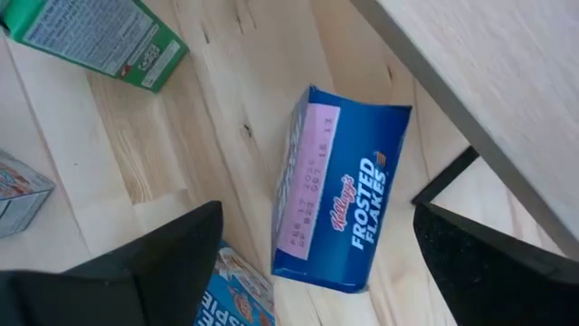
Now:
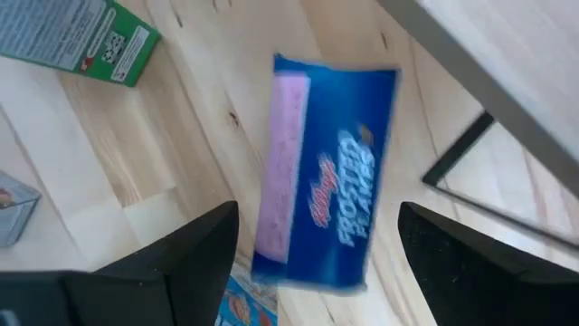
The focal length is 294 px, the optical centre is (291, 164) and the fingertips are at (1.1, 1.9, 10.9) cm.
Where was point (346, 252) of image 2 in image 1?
[356, 254]
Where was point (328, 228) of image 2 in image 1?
[343, 231]
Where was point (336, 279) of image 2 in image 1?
[345, 278]
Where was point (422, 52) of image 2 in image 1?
[422, 92]
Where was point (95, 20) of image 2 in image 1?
[141, 34]
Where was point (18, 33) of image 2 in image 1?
[82, 43]
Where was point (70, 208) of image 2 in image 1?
[82, 201]
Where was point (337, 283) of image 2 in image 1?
[344, 283]
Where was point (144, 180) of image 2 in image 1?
[156, 180]
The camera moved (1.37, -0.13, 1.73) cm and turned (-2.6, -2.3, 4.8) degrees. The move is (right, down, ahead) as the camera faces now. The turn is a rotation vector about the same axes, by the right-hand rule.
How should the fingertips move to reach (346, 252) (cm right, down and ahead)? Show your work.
Match in image 1: (356, 254)
Lens distortion: small
With the camera's turn undone = (356, 254) rotated by (2.6, 2.3, -4.8) degrees = (374, 234)
Shift in x = 374 - 346 = 28 px
Pixels from centre = 374 - 291 = 83 px
Depth = (focal length · move right - pixels from centre · move ahead) / shift = (294 · 1.37 - 83 · 1.73) / 28 = (402.78 - 143.59) / 28 = 259.19 / 28 = 9.3 cm
Right of the camera = (x - centre x) · depth / focal length = (346 - 291) · 9.3 / 294 = 1.7 cm
Down from the camera = (y - centre y) · depth / focal length = (252 - 164) · 9.3 / 294 = 2.8 cm
Offset = (right, down, depth) - fingertips = (1.7, 2.8, 9.3) - (1.1, 1.9, 10.9) = (0.6, 0.9, -1.6) cm
Would the fingertips close on that exact spot? yes
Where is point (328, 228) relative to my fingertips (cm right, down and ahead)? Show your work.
Match in image 1: (343, 231)
Lens distortion: small
With the camera's turn undone = (343, 231) rotated by (2.6, 2.3, -4.8) degrees = (360, 213)
Shift in x = 360 - 328 = 32 px
Pixels from centre = 360 - 291 = 69 px
Depth = (focal length · move right - pixels from centre · move ahead) / shift = (294 · 1.37 - 69 · 1.73) / 32 = (402.78 - 119.37) / 32 = 283.41 / 32 = 8.9 cm
Right of the camera = (x - centre x) · depth / focal length = (328 - 291) · 8.9 / 294 = 1.1 cm
Down from the camera = (y - centre y) · depth / focal length = (228 - 164) · 8.9 / 294 = 1.9 cm
Offset = (right, down, depth) - fingertips = (1.1, 1.9, 8.9) - (1.1, 1.9, 10.9) = (0.0, 0.0, -2.0) cm
Would the fingertips close on that exact spot? yes
